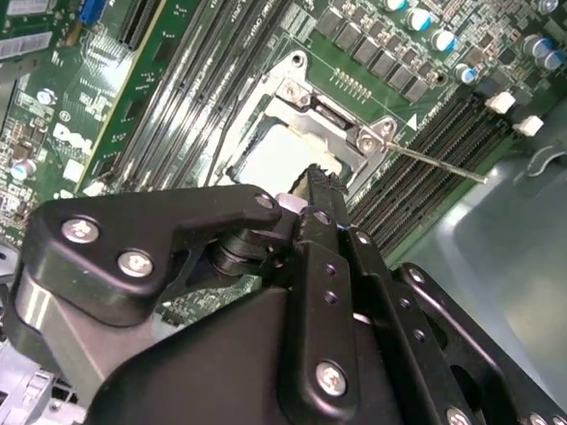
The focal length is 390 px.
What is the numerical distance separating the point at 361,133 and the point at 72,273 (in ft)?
0.51

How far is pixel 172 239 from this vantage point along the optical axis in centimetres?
8.1

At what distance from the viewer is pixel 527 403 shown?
8.2 cm

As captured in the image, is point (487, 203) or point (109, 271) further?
point (487, 203)

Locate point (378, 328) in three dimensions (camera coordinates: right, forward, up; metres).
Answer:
(0.022, 0.089, -0.027)

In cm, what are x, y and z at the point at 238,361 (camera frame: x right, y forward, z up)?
(-0.8, 6.6, -2.6)

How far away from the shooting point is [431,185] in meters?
0.21

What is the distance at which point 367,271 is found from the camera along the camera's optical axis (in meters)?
0.10

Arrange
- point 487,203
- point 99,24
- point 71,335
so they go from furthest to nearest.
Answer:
point 487,203, point 99,24, point 71,335

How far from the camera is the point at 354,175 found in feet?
0.66

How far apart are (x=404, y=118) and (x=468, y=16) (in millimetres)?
51

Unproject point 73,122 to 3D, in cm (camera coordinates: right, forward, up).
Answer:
(-10.7, 19.6, 4.6)

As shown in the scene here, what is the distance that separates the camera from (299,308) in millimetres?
76

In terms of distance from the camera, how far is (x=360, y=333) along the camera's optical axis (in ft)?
0.29

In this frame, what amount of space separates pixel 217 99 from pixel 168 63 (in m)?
0.03

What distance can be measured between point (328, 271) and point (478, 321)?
11.3 centimetres

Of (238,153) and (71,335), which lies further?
(238,153)

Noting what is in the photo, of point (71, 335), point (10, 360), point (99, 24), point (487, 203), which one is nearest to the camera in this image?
point (71, 335)

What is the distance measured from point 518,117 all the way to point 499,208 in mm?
46

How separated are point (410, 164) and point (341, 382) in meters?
0.16

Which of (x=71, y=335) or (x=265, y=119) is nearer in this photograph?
(x=71, y=335)

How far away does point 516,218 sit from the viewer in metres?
0.18

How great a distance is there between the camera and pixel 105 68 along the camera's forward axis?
182 millimetres
